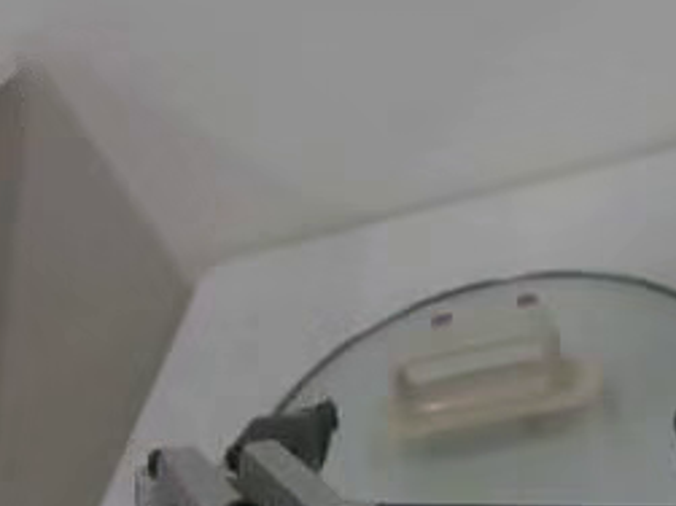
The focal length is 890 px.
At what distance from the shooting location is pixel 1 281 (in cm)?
78.9

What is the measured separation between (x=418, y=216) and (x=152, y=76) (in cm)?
22.6

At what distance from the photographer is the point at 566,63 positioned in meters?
0.637

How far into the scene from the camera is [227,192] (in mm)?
725

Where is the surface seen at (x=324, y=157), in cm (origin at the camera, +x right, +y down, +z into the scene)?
(-0.8, -7.5, 70.0)

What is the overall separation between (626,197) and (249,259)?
0.304 meters

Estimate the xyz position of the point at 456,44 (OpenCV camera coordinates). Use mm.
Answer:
(88, -153, 640)

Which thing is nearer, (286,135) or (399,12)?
(399,12)

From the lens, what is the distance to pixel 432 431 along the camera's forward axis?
441 mm

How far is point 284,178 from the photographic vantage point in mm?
714

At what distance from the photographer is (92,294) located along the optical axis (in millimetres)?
788

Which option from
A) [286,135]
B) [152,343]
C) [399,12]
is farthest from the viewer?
[152,343]

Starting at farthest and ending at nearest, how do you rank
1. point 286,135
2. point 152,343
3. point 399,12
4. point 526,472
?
point 152,343
point 286,135
point 399,12
point 526,472

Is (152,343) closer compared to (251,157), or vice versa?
(251,157)

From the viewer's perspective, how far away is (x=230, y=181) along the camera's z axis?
0.720 metres

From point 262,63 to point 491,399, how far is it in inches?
13.41

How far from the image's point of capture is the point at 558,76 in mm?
643

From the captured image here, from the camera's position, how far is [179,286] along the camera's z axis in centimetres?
77.7

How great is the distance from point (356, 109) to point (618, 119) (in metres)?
0.201

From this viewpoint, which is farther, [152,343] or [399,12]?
[152,343]

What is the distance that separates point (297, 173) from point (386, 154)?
0.237 feet

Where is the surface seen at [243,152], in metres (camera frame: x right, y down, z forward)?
(-0.070, -0.079, 0.705)

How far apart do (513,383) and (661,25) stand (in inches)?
13.02
